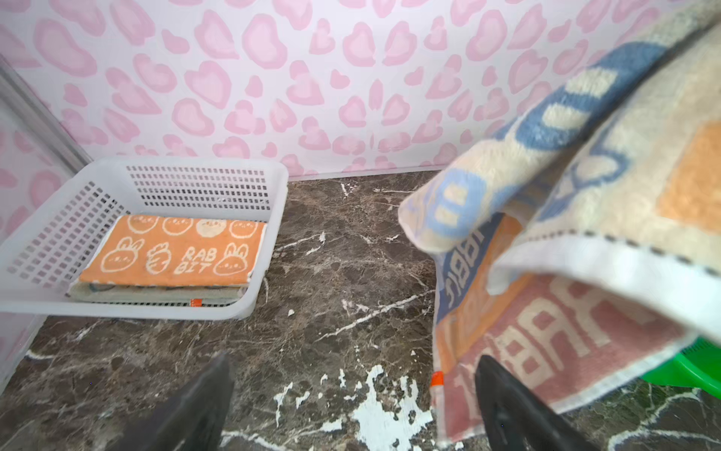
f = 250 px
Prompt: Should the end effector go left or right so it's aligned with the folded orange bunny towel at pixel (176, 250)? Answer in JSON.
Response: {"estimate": "left"}

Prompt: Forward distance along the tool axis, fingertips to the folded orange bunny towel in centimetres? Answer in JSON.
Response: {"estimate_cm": 30}

